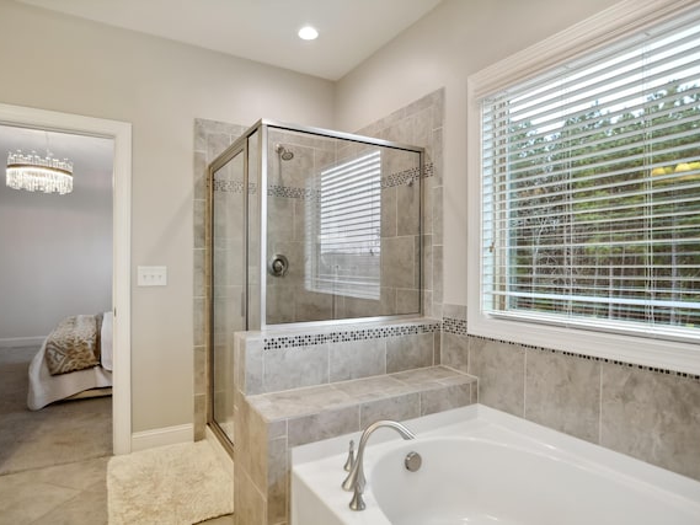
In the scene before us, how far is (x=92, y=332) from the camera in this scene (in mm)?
3691

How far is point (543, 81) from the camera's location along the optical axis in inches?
73.3

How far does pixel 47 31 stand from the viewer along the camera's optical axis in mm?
2346

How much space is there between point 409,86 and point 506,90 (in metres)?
0.78

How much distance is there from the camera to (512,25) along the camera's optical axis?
1962 millimetres

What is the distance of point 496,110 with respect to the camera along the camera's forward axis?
206 centimetres

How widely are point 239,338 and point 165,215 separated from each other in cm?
127

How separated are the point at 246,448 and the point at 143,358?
1262 mm

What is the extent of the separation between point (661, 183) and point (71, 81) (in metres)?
3.10

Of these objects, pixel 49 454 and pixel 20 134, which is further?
pixel 20 134

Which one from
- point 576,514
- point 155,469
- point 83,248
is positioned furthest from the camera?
point 83,248

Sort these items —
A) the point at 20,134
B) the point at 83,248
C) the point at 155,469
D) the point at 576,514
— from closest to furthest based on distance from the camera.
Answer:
the point at 576,514 → the point at 155,469 → the point at 20,134 → the point at 83,248

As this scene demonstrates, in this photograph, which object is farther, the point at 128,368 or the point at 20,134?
the point at 20,134

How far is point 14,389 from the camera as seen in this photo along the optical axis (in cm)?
379

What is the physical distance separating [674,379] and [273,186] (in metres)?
1.88

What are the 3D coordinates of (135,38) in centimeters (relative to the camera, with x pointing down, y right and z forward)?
(-147, -141, 259)

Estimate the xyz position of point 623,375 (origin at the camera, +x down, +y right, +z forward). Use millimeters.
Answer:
(430, 1035, 1550)

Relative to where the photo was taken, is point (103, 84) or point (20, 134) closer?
point (103, 84)

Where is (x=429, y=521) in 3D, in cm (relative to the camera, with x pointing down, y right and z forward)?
(109, 33, 169)

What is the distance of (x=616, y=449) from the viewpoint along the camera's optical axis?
5.15ft

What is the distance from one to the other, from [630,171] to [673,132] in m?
0.18

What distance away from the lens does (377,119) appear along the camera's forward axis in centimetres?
289

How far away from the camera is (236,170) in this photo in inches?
93.7
